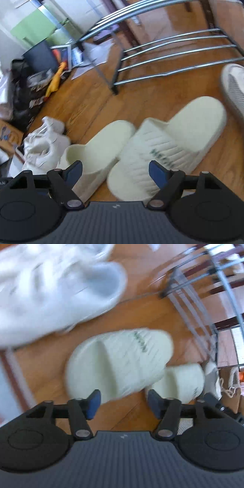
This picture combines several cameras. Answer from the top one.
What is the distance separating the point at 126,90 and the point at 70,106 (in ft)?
0.861

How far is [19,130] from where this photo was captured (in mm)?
653

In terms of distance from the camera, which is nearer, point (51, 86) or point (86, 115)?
point (86, 115)

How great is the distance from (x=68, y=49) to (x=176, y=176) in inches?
34.50

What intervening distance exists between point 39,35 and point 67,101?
755mm

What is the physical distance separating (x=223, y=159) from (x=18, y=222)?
0.265 meters

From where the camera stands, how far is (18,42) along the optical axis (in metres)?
0.618

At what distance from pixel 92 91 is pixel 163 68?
272 millimetres

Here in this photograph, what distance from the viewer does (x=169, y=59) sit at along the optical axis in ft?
1.319

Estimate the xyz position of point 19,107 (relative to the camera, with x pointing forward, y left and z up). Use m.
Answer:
(0.581, 0.525, 0.083)

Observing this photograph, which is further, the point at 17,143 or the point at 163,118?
the point at 17,143

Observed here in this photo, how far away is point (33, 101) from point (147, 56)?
1.976 feet

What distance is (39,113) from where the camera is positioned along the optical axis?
2.335 ft

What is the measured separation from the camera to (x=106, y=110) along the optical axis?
409 mm

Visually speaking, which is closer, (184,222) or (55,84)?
(184,222)

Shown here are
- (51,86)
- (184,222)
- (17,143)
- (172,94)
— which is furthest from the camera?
(51,86)

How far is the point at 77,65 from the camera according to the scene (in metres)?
0.795

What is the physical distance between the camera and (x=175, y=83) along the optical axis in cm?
33.4

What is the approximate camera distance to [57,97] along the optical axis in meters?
0.683

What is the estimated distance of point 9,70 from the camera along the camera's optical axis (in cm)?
62.0

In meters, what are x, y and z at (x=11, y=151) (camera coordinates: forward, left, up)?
(0.531, 0.554, -0.140)

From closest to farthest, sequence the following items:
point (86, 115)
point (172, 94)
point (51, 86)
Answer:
1. point (172, 94)
2. point (86, 115)
3. point (51, 86)

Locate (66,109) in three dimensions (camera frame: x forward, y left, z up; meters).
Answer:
(0.551, 0.230, 0.054)
